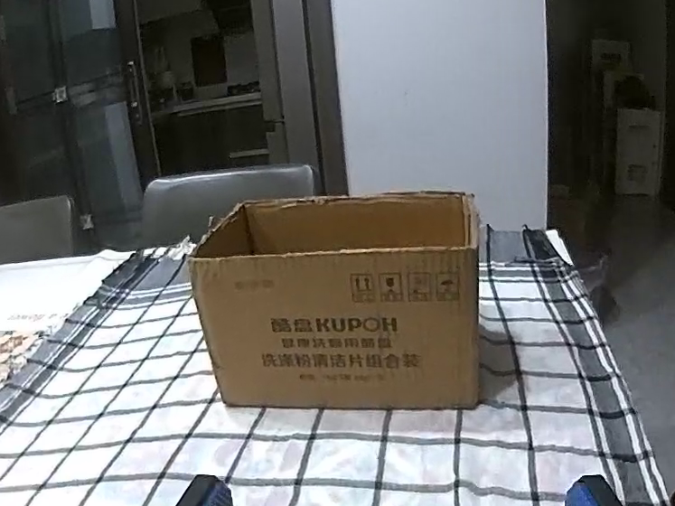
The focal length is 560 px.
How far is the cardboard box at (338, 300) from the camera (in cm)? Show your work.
Real size ≈ 22.8 cm
Opposite edges: (195, 300), (477, 300)
Size in the image = 477 - 195 = 282 px
Distance from the camera = focal length × real size / size in the image = 560 × 22.8 / 282 = 45.3 cm
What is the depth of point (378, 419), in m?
0.47
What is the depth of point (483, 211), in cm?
162.9
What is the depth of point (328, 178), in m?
1.63
